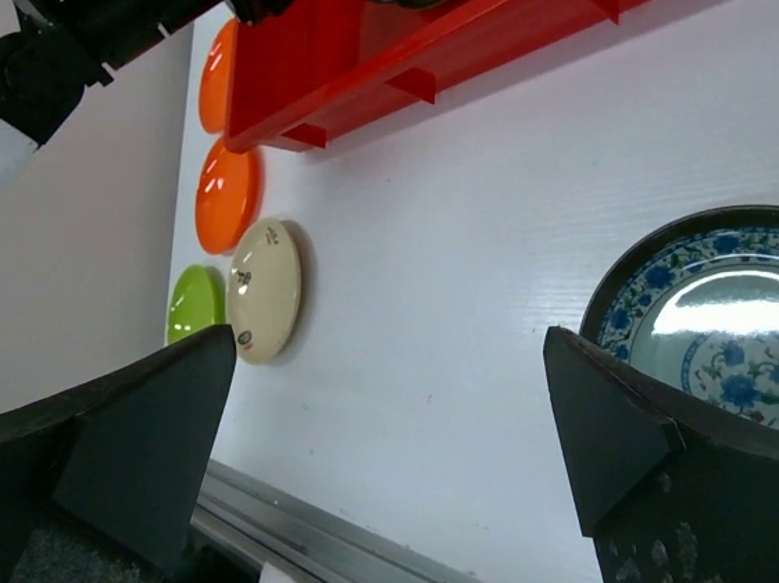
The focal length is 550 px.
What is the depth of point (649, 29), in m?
0.297
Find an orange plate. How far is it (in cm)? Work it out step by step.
Location: (218, 67)
Edges: (209, 132), (221, 27)
Apparent span = sqrt((221 - 209)^2 + (132 - 27)^2) = 106 px
True span: about 14.2 cm
Depth = focal length * true span / apparent span = 550 * 14.2 / 106 = 73.7 cm
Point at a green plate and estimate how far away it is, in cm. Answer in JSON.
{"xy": [196, 300], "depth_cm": 69.2}
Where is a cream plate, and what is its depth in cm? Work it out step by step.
Location: (264, 275)
Edges: (258, 364), (271, 218)
Apparent span = sqrt((271 - 258)^2 + (364 - 218)^2) = 147 px
True span: about 15.2 cm
Depth = focal length * true span / apparent span = 550 * 15.2 / 147 = 56.9 cm
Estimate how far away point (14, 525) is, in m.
0.067
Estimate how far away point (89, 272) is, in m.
0.790
